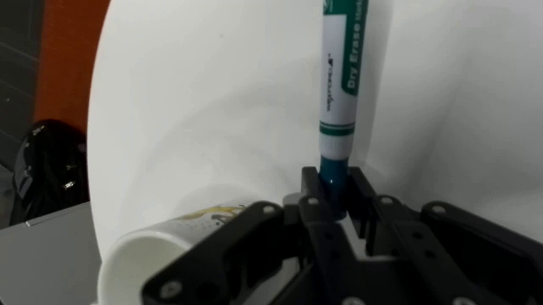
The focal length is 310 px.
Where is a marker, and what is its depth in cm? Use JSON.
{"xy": [344, 20], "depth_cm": 12.1}
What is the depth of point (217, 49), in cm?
20.8
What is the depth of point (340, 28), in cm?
12.2
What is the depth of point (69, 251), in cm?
98.8
